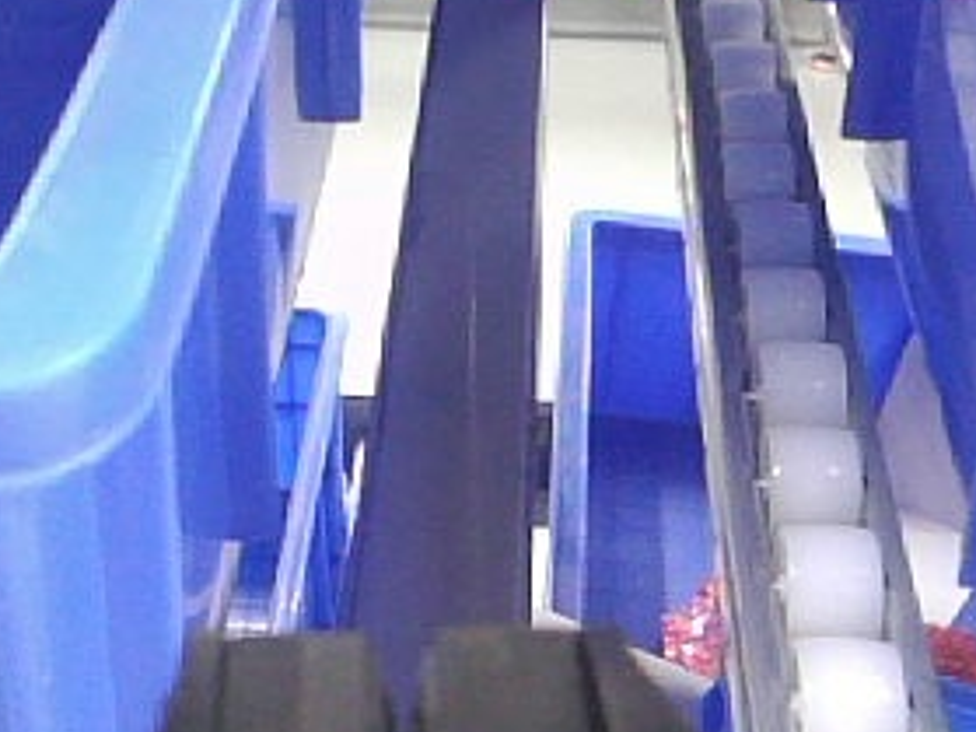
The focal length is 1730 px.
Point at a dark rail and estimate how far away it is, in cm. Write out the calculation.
Position in the image: (463, 236)
Edge pixels: (389, 291), (536, 296)
Span in pixels = sqrt((536 - 389)^2 + (296 - 291)^2) = 147 px
Real span: about 3.8 cm
Distance = focal length * real span / span in pixels = 1730 * 3.8 / 147 = 44.7 cm
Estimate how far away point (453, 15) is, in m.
0.58
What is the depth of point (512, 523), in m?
0.37
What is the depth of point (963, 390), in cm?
41.6
